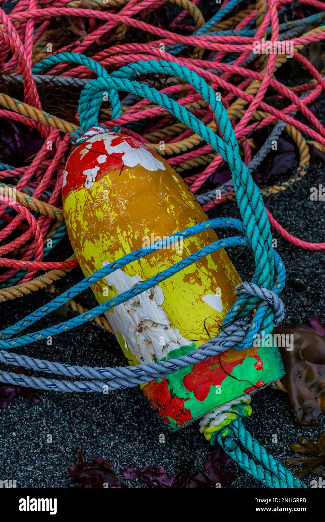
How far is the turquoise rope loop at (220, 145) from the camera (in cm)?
90.5
